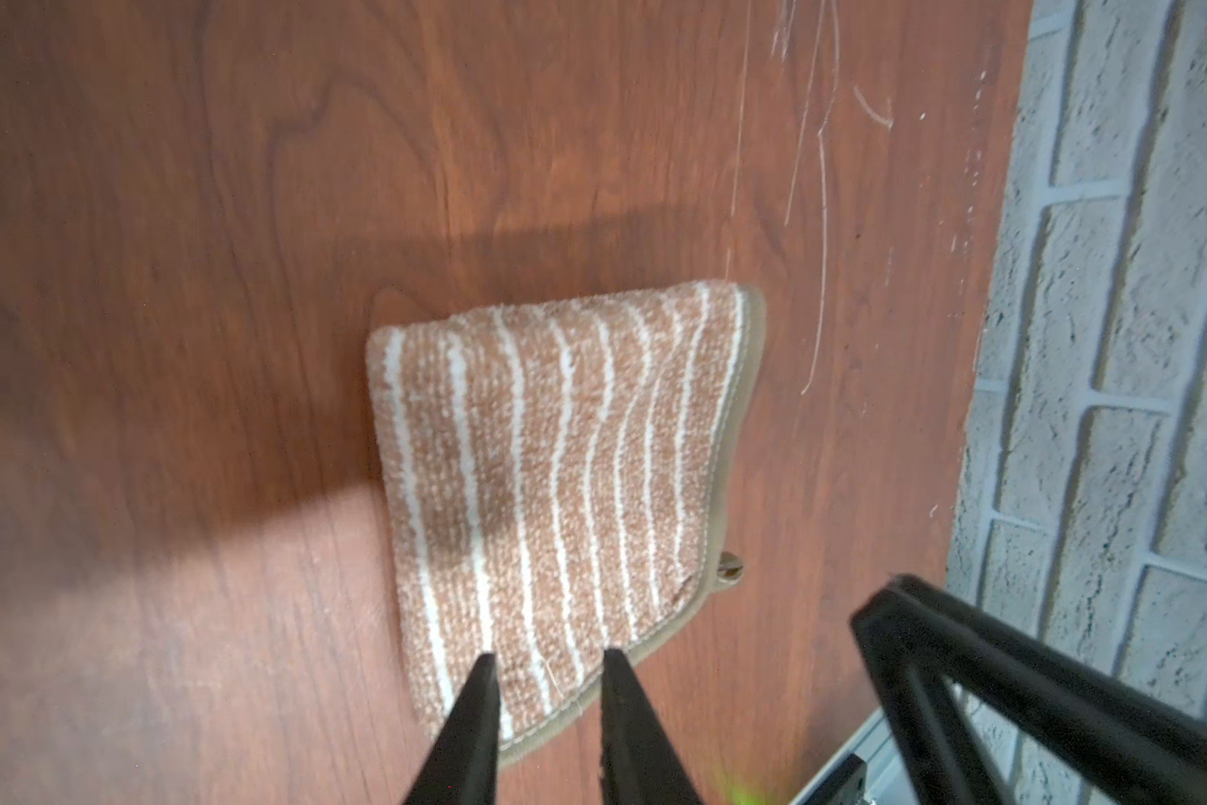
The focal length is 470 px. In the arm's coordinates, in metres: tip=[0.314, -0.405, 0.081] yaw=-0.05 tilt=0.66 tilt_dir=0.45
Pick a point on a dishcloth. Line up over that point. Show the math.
Dishcloth: at (558, 416)
Going straight down, the gripper lands at: (462, 561)
Offset right in the image ≈ 0.029 m
Offset up in the image ≈ 0.038 m
Image right, in the arm's axes = (cos(yaw), sin(yaw)) = (cos(-0.05), sin(-0.05)) = (0.999, -0.050)
Image up, in the arm's axes = (-sin(yaw), cos(yaw)) = (0.050, 0.999)
Move = offset right × image right + offset up × image up = 0.029 × (0.999, -0.050) + 0.038 × (0.050, 0.999) = (0.031, 0.037) m
Goal = tip + move = (0.314, -0.405) + (0.031, 0.037) = (0.345, -0.368) m
Distance to move = √(0.031² + 0.037²) = 0.048 m
Lined up to begin with (within 0.02 m)? 0.048 ≥ 0.02, so no
